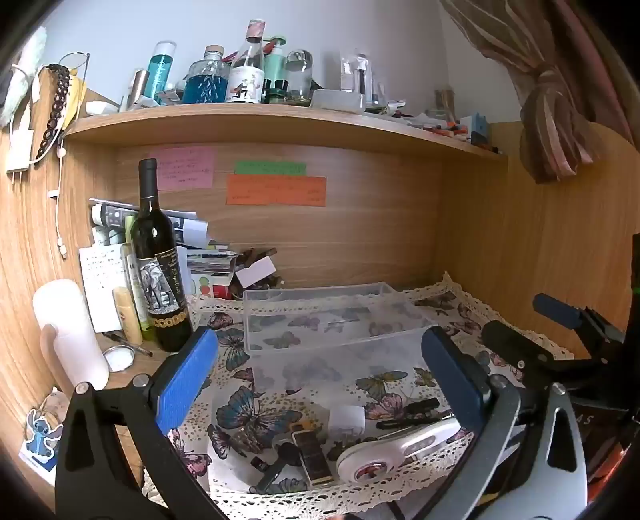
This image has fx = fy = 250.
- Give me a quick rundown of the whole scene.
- A wooden corner unit has a curved upper shelf crowded with bottles and small items, with paper notes stuck to the panel below it. Underneath are a dark bottle, papers, a clear plastic container and assorted small items, many on a lace-edged cloth. Black gripper parts with blue pads reach in from both sides, and a gathered curtain hangs at the upper right.
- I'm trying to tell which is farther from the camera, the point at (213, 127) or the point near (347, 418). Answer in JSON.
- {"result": "point at (213, 127)"}
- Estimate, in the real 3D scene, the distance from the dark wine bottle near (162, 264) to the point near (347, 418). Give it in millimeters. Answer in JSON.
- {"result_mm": 291}
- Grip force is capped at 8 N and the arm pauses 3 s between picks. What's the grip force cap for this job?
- 8 N
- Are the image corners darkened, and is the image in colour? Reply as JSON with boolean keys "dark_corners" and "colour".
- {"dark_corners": true, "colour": true}
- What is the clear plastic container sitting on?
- a lace-edged butterfly-print cloth
